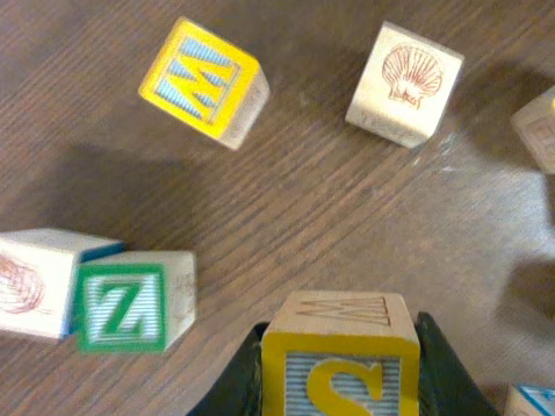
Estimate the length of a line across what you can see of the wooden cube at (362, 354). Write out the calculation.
True size ≈ 3.1 cm
Endpoints: (261, 354), (419, 354)
Size in the image = 419 - 261 = 158 px
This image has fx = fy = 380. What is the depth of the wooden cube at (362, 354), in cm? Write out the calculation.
Distance from the camera = focal length * true size / size in the image = 380 * 3.1 / 158 = 7.5 cm
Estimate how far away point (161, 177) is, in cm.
15.4
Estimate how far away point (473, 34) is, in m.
0.16
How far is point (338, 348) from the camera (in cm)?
7.3
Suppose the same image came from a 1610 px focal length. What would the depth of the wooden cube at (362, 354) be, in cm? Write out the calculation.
Distance from the camera = focal length * true size / size in the image = 1610 * 3.1 / 158 = 31.6 cm
